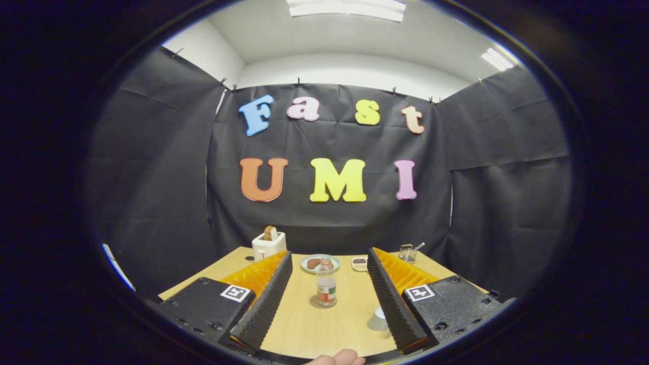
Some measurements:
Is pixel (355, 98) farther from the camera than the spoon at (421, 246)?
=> Yes.
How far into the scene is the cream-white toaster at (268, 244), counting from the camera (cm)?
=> 65.5 cm.
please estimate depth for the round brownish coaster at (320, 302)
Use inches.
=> 15.9 in.
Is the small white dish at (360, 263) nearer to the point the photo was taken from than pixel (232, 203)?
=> Yes.
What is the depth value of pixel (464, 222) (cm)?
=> 90.1 cm.
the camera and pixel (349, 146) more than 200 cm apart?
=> No.
